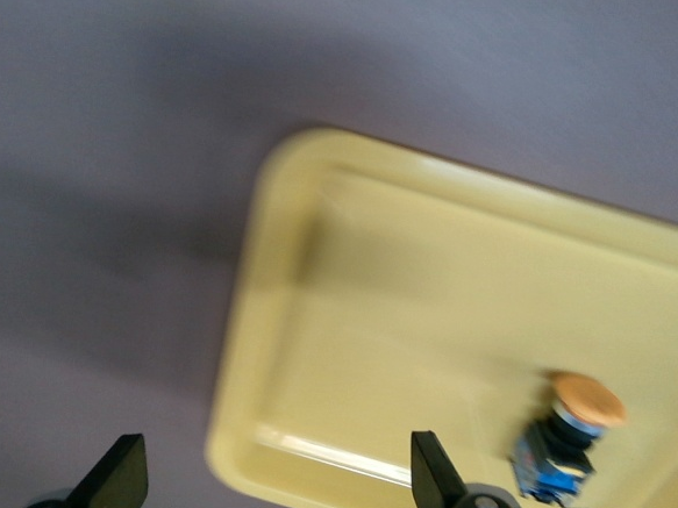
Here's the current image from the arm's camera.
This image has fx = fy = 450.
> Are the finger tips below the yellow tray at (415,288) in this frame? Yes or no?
Yes.
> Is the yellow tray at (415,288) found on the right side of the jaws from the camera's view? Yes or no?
Yes.
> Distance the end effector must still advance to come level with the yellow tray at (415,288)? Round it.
About 11 centimeters.
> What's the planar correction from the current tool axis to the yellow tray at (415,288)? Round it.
Right by 8 centimeters, up by 4 centimeters.
